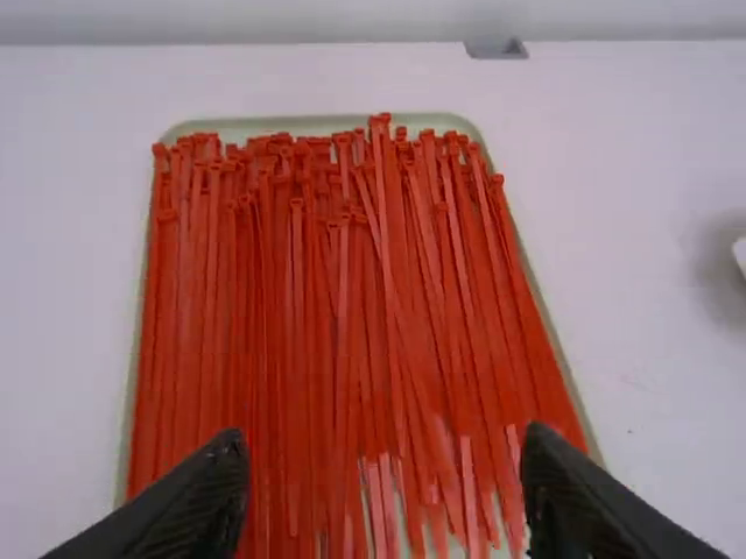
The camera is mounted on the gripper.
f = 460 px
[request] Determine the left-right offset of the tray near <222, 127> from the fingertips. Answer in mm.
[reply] Left 132 millimetres.
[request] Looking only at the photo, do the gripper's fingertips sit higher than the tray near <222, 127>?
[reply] No.
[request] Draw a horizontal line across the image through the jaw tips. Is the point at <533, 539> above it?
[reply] No.
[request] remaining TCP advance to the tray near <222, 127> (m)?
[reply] About 0.320 metres.
